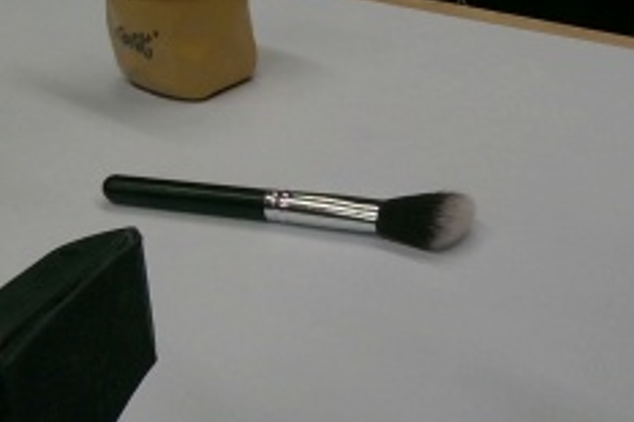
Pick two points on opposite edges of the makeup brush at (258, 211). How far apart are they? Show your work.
Real size ≈ 14.1 cm
Opposite edges: (130, 205), (473, 222)
Size in the image = sqrt((473 - 130)^2 + (222 - 205)^2) = 343 px
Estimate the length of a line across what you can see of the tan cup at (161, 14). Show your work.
Real size ≈ 7.3 cm
Opposite edges: (111, 21), (246, 4)
Size in the image = sqrt((246 - 111)^2 + (21 - 4)^2) = 136 px
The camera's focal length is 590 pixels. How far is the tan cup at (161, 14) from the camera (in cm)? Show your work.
Depth = focal length * real size / size in the image = 590 * 7.3 / 136 = 31.7 cm
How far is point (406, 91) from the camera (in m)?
0.345
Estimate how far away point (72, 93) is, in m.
0.339
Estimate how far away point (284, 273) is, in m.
0.213
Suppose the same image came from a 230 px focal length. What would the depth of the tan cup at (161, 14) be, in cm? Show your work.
Depth = focal length * real size / size in the image = 230 * 7.3 / 136 = 12.3 cm
